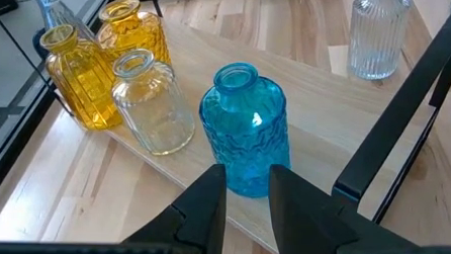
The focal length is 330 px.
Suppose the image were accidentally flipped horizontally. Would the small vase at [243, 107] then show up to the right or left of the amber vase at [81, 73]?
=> left
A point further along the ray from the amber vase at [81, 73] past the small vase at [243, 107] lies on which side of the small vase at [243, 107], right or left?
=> right
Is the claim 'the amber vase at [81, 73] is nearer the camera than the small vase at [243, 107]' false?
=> yes
